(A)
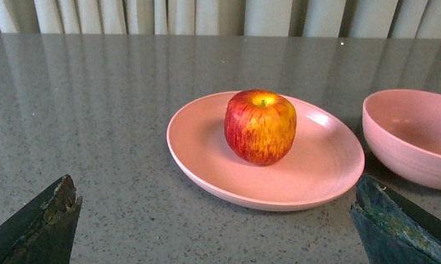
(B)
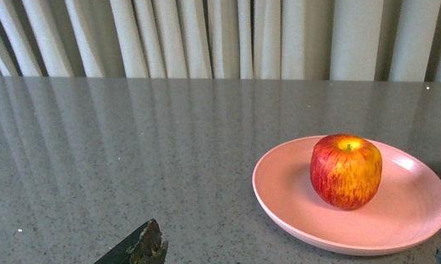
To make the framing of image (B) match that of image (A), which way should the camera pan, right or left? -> Right
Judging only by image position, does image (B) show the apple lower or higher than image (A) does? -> Lower
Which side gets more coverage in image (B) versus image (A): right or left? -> Left
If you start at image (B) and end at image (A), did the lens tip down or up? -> Down
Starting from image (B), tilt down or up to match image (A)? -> Down
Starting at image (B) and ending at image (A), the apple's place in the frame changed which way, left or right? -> Left
